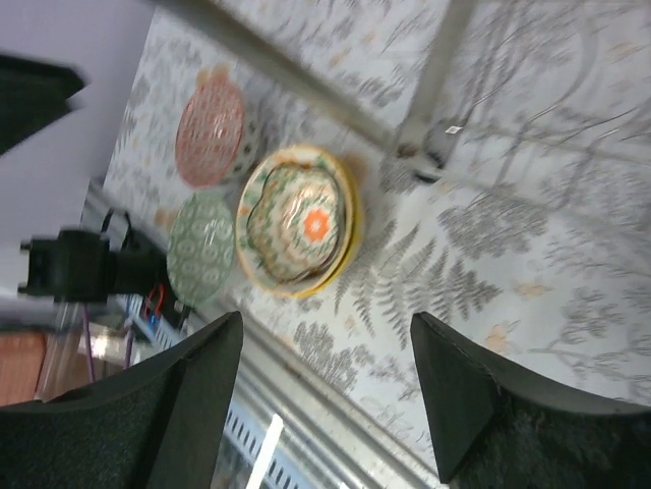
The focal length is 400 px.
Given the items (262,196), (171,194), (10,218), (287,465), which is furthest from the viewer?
(10,218)

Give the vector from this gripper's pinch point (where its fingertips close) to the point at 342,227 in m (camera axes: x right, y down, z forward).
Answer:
(0.010, -0.034, 0.142)

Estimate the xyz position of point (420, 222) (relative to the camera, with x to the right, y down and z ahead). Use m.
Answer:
(0.074, -0.021, 0.321)

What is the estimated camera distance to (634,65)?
24.1 cm

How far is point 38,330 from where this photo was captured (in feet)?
2.491

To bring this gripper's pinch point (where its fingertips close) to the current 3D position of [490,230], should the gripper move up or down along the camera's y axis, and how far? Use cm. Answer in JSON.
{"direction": "up", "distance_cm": 3.2}

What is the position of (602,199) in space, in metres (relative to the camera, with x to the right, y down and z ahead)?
(0.171, -0.031, 0.245)

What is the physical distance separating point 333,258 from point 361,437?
0.160 meters

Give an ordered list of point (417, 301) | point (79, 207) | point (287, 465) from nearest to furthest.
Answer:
point (417, 301)
point (287, 465)
point (79, 207)

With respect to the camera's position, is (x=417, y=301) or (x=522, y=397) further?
(x=417, y=301)

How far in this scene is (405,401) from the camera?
1.034 feet

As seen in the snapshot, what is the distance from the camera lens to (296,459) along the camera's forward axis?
0.377 meters

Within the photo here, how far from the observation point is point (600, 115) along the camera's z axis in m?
0.250

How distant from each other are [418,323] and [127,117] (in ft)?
2.249

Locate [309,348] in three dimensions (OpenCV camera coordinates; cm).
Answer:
(-1.8, 9.5, 38.0)

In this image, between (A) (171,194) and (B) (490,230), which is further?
(A) (171,194)

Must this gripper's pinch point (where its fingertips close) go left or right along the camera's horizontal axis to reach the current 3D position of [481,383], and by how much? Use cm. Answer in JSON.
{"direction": "right", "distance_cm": 3.2}

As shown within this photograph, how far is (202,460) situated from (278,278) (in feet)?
0.776

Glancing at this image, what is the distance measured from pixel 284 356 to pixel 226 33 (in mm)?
309

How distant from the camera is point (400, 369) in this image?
32.0 cm

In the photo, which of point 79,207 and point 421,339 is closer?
point 421,339

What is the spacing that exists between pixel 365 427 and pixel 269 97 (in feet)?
1.158

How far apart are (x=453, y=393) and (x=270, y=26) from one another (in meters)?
0.470

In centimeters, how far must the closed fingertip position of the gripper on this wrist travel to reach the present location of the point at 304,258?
20.2

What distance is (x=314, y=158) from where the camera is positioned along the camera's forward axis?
0.310 metres

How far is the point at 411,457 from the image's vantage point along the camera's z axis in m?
0.307

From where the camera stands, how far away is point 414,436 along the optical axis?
0.308 m
